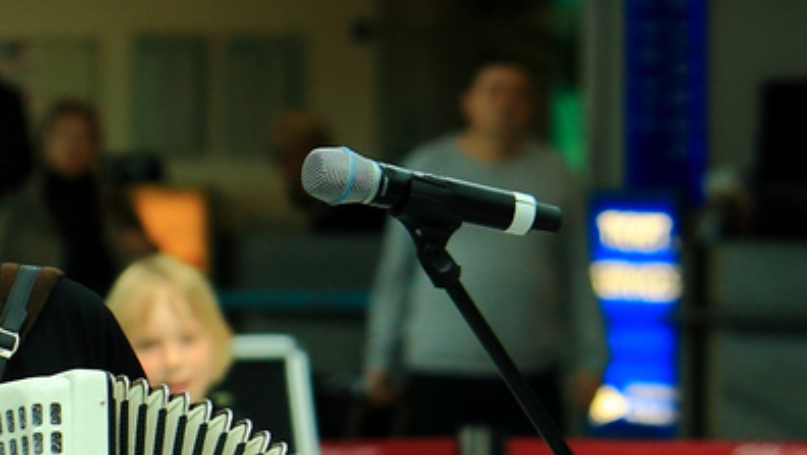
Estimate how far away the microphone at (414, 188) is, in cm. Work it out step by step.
Edges: (302, 165), (558, 230)
Actual span parallel to the image plane ≈ 24.6 cm
Span in pixels = sqrt((558 - 302)^2 + (230 - 165)^2) = 264 px
Focal length ≈ 6570 px
Depth = focal length * actual span / span in pixels = 6570 * 24.6 / 264 = 612.2 cm
